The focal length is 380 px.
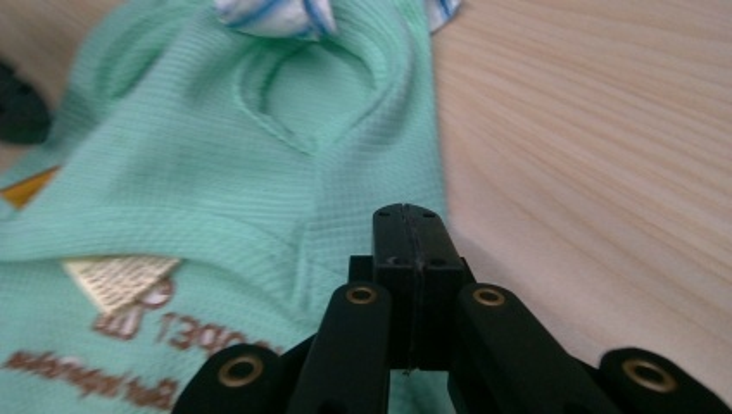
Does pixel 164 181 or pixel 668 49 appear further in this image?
pixel 668 49

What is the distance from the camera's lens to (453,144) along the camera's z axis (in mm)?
141

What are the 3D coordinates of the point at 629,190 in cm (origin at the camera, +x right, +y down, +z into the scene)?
(9.0, -0.6, 12.8)

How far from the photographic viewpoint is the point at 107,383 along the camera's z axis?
11.2 centimetres

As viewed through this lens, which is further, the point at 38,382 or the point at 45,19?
the point at 45,19

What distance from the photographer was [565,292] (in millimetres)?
115

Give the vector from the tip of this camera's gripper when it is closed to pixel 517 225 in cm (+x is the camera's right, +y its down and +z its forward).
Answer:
(4.2, 0.0, 1.3)

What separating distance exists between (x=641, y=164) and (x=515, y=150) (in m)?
0.043

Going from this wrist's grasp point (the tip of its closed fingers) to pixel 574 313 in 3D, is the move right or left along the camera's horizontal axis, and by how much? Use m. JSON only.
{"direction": "right", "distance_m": 0.054}

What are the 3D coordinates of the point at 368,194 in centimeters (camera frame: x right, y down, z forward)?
(0.1, -0.4, 11.3)

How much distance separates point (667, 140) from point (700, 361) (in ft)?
0.247

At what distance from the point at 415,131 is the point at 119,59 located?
14.2cm

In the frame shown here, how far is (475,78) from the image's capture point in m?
0.154

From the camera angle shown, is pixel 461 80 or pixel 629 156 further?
pixel 461 80

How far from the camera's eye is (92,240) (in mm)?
105

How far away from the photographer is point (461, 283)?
7.2 centimetres

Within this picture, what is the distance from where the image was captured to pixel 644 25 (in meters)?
0.159

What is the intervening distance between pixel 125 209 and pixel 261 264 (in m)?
0.049

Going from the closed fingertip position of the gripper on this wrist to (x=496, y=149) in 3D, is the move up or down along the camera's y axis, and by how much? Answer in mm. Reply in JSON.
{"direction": "up", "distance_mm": 28}

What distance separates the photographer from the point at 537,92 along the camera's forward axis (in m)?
0.148

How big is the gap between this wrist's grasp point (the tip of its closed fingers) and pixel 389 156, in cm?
2.6

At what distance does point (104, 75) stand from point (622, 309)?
0.222m

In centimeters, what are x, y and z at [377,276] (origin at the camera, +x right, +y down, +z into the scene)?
(0.2, 1.4, 7.3)

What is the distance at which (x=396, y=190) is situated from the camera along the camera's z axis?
0.373ft

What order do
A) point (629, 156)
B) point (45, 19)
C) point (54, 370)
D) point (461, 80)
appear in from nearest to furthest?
point (54, 370) < point (629, 156) < point (461, 80) < point (45, 19)

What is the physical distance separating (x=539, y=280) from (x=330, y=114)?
0.090 meters

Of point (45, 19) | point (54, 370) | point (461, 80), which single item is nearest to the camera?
point (54, 370)
